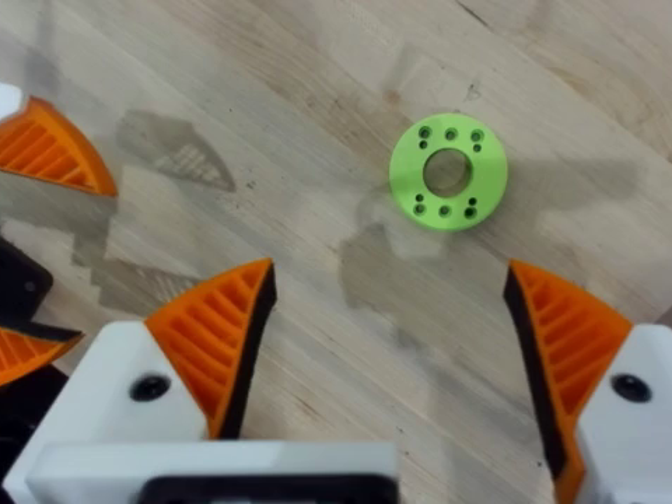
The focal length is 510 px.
**Question:** Give the depth of the point at (x=154, y=177) relative to the camera. Report lengths in cm.
**Answer:** 44.5 centimeters.

**Question:** Please determine whether the point at (x=587, y=178) is closer to the camera than the point at (x=41, y=343).
**Answer:** No.

**Question:** Let me know the depth of the point at (x=534, y=115). Report lengths in cm.
**Answer:** 38.5 centimeters.

**Question:** I need to know: is the point at (x=263, y=417) over 21 centimeters from the camera?
**Answer:** Yes.

**Question:** What's the depth to the point at (x=445, y=114) in cm?
**Answer:** 37.8 centimeters.

**Question:** Estimate the distance between the camera and the point at (x=655, y=80). Report lengths in cm.
**Answer:** 36.6 centimeters.

